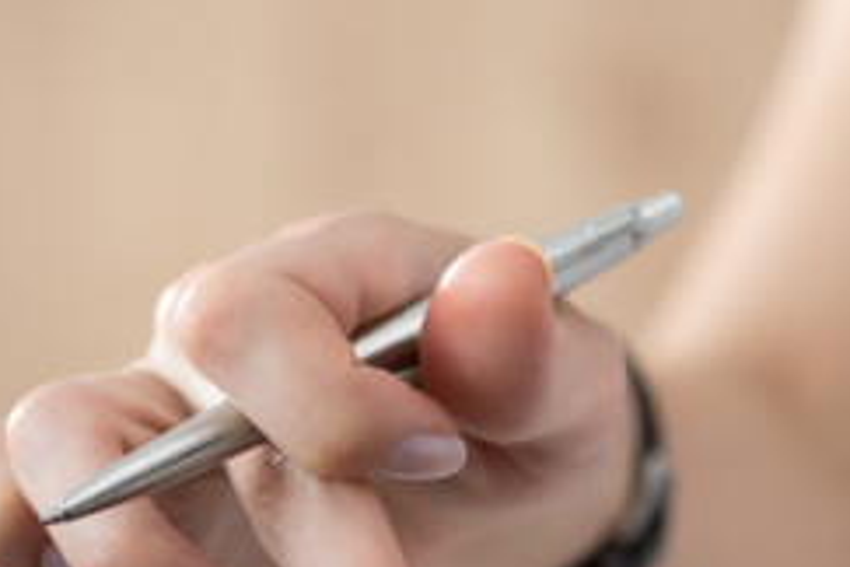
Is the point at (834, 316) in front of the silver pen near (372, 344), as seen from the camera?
Nope.
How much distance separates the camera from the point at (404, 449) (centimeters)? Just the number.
39.1
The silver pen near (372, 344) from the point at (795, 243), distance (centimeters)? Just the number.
38.3
